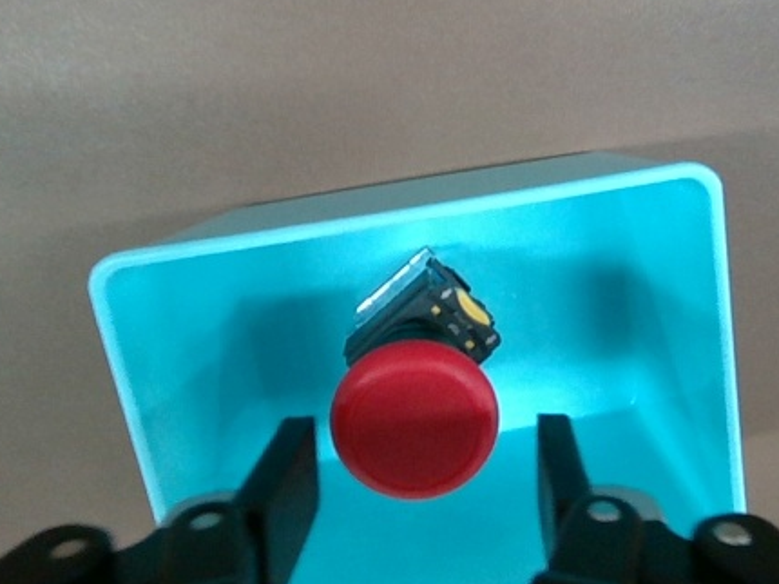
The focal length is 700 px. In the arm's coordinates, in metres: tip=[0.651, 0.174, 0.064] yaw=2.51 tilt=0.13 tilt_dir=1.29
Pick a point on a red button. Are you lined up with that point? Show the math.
Red button: pixel (413, 427)
Spot straight below the gripper: (427, 453)
Gap right in the image ≈ -0.003 m
Gap up in the image ≈ 0.010 m
Image right, in the arm's axes = (cos(yaw), sin(yaw)) = (cos(2.51), sin(2.51)) = (-0.807, 0.590)
Image up, in the arm's axes = (-sin(yaw), cos(yaw)) = (-0.590, -0.807)
Move = gap right × image right + gap up × image up = -0.003 × (-0.807, 0.590) + 0.010 × (-0.590, -0.807) = (-0.003, -0.010) m
New position = tip + move = (0.651, 0.174) + (-0.003, -0.010) = (0.648, 0.164) m
Length of the move = √((-0.003)² + (-0.010)²) = 0.010 m
Lined up (within 0.02 m)? 0.010 < 0.02, so yes
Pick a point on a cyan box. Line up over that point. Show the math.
Cyan box: pixel (682, 327)
Spot straight below the gripper: (427, 453)
Gap right in the image ≈ 0.069 m
Gap up in the image ≈ 0.017 m
Image right, in the arm's axes = (cos(yaw), sin(yaw)) = (cos(2.51), sin(2.51)) = (-0.807, 0.590)
Image up, in the arm's axes = (-sin(yaw), cos(yaw)) = (-0.590, -0.807)
Move = gap right × image right + gap up × image up = 0.069 × (-0.807, 0.590) + 0.017 × (-0.590, -0.807) = (-0.066, 0.027) m
New position = tip + move = (0.651, 0.174) + (-0.066, 0.027) = (0.585, 0.201) m
Length of the move = √((-0.066)² + 0.027²) = 0.071 m
Lined up before moving (within 0.02 m)? 0.071 ≥ 0.02, so no
